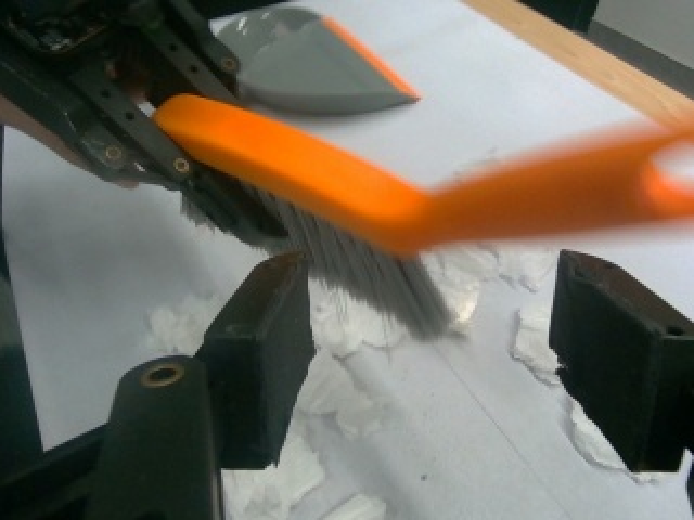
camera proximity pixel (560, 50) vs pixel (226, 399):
Pixel (226, 399)
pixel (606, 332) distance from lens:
8cm
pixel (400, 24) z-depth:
51cm
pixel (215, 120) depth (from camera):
18cm
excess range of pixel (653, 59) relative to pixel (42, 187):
134cm
